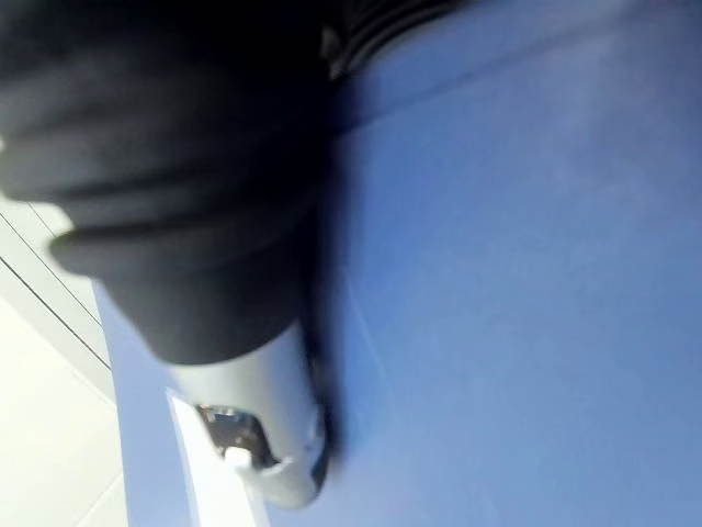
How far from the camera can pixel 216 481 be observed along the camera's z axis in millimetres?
203

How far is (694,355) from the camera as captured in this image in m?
0.084

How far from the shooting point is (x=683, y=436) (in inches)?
3.45
